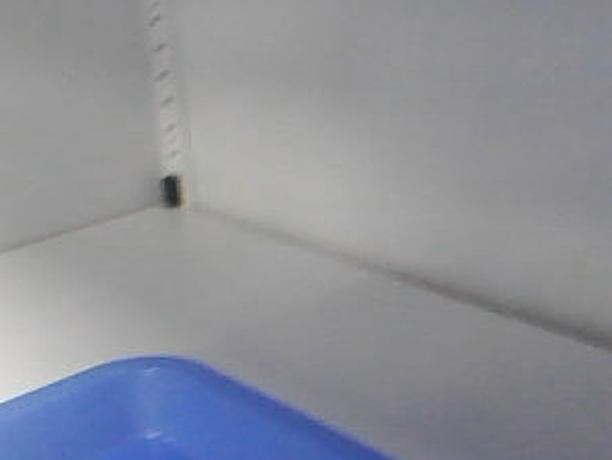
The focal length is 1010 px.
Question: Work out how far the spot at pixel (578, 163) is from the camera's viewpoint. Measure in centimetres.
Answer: 49

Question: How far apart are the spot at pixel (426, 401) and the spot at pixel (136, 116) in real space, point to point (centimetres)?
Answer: 37

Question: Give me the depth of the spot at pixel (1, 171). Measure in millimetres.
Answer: 677

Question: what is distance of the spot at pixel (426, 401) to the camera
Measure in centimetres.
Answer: 46

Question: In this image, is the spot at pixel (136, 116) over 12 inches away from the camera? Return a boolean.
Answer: True

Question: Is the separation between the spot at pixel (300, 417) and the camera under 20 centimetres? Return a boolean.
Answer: False

